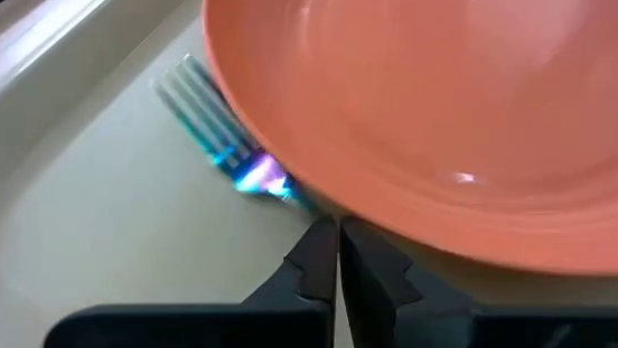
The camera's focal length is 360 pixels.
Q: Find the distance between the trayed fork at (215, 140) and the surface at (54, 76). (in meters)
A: My estimate is 0.07 m.
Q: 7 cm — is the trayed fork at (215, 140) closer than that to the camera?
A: No.
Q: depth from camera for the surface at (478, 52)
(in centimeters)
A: Estimated at 16 cm.
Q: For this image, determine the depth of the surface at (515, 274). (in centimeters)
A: The depth is 12 cm.
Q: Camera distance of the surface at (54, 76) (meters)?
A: Roughly 0.15 m from the viewpoint.
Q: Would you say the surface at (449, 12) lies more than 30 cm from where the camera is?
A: No.
